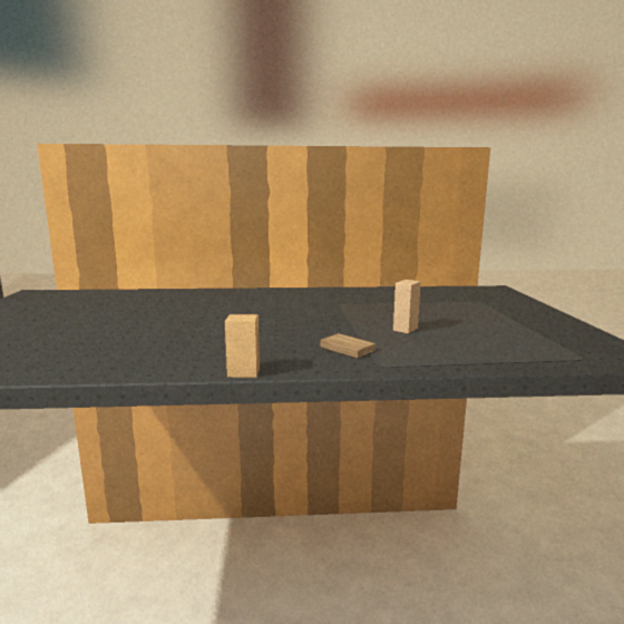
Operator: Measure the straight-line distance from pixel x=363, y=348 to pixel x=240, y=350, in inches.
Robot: 6.7
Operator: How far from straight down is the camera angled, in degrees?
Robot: 75
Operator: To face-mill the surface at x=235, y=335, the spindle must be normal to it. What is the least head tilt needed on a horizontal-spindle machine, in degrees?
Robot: 0
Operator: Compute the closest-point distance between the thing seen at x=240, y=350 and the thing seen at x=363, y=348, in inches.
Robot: 4.3
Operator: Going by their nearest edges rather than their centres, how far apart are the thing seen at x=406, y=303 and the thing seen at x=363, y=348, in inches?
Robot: 3.8
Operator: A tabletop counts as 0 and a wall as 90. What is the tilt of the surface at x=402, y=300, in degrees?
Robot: 90
